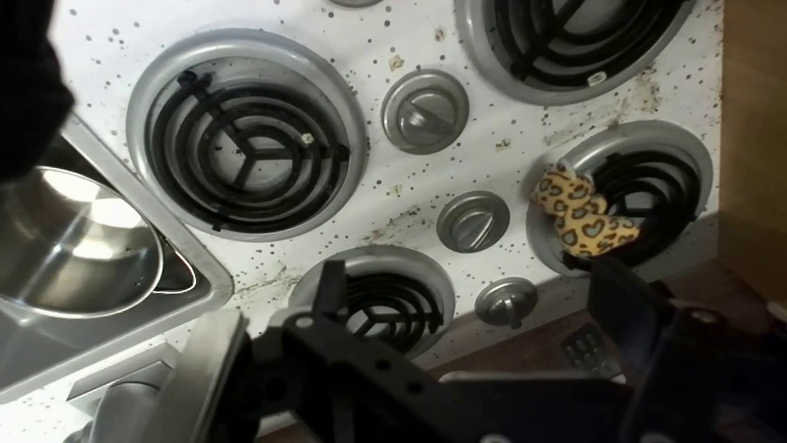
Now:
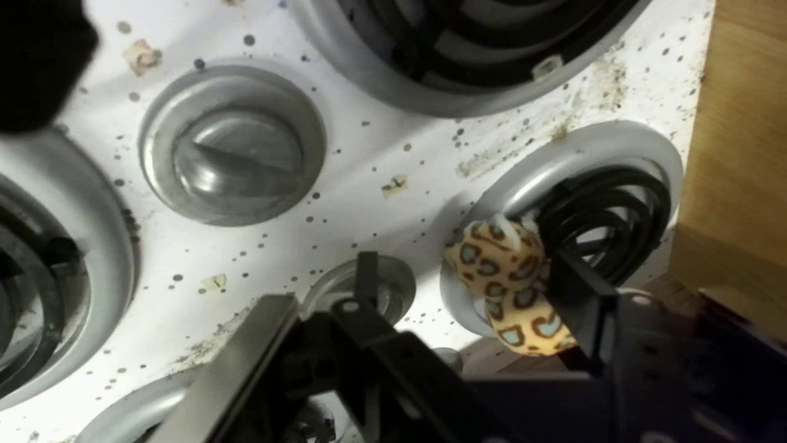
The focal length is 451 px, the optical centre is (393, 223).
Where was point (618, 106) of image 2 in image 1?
[656, 110]
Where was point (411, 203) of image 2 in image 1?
[512, 158]
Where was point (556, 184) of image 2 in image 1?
[608, 156]
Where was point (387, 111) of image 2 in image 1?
[504, 99]
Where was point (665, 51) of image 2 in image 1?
[688, 76]
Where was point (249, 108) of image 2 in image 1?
[437, 89]
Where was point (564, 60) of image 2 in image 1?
[608, 74]
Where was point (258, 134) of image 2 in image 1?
[439, 102]
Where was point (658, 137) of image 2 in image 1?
[690, 136]
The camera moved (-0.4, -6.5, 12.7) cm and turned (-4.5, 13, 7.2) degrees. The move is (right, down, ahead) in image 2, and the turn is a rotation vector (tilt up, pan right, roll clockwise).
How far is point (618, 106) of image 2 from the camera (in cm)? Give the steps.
Same point in image 1: (656, 110)
Lens distortion: small
Without the rotation = (656, 110) rotated by (4.5, -13, -7.2) degrees = (521, 60)
Shift in x = 521 − 618 = -97 px
Pixels from centre = 521 − 393 = 128 px
Depth = (focal length × move right − pixels from centre × move ahead) / shift = (451 × (-0.4) − 128 × 12.7) / (-97) = (-180.4 − 1625.6) / (-97) = -1806 / (-97) = 18.6 cm
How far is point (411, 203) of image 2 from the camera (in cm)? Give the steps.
Same point in image 1: (512, 158)
Lens distortion: small
Without the rotation = (512, 158) rotated by (4.5, -13, -7.2) degrees = (397, 116)
Shift in y = 116 − 203 = -87 px
Pixels from centre = 116 − 223 = -107 px
Depth = (focal length × move down − pixels from centre × move ahead) / shift = (451 × (-6.5) − (-107) × 12.7) / (-87) = (-2931.5 − (-1358.9)) / (-87) = -1572.6 / (-87) = 18.1 cm
